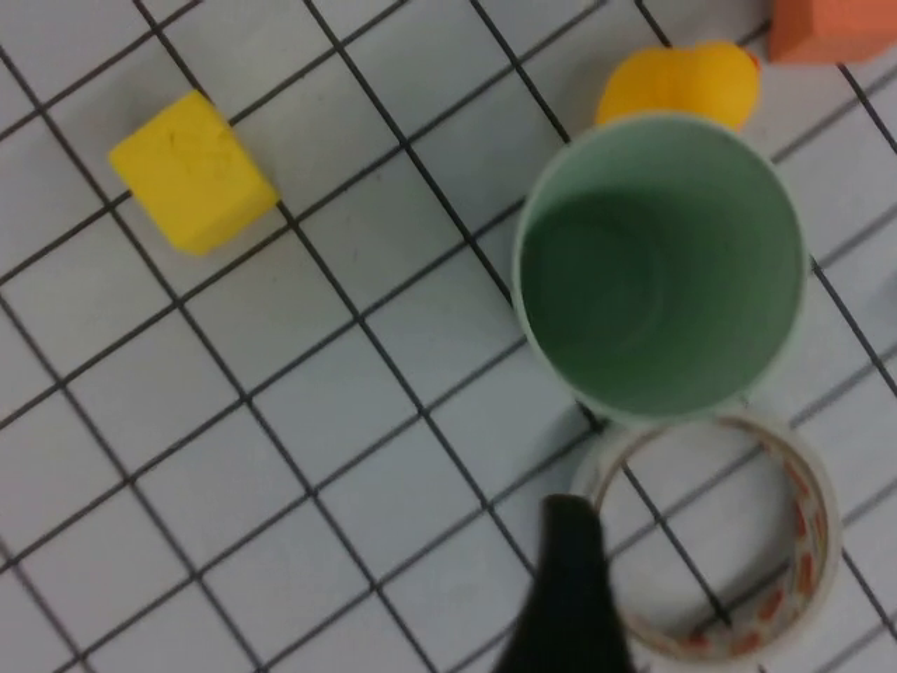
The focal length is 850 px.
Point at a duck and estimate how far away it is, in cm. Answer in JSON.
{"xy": [679, 83], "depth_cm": 27.5}
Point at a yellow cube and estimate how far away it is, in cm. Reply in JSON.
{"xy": [194, 171], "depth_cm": 28.0}
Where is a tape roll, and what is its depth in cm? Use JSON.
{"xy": [716, 540], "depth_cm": 31.2}
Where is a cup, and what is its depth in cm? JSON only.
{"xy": [660, 268], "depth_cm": 30.3}
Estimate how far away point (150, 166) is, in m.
0.279
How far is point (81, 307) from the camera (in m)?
0.314
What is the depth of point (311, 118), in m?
0.318
